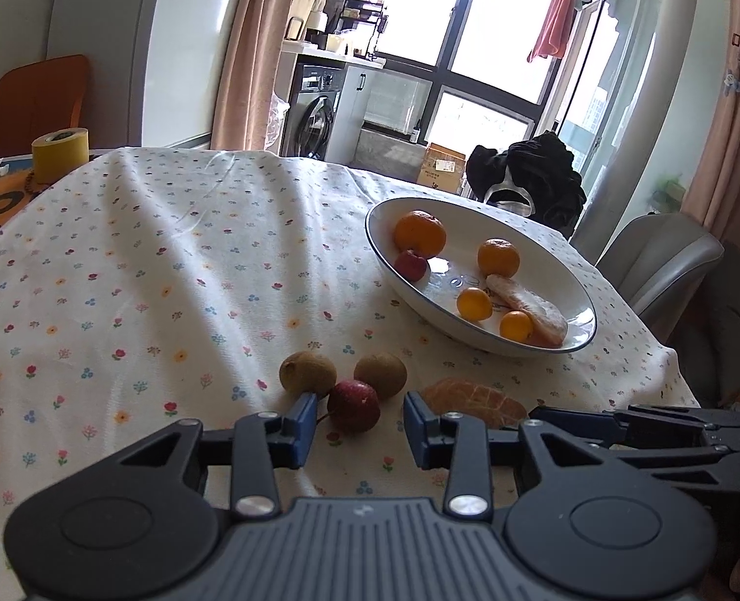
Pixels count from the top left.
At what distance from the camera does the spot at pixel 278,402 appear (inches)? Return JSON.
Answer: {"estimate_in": 6.8}
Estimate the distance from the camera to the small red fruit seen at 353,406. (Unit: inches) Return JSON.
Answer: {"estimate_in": 6.4}
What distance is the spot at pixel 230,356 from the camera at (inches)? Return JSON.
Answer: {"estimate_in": 6.8}
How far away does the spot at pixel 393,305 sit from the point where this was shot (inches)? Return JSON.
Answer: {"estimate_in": 10.3}
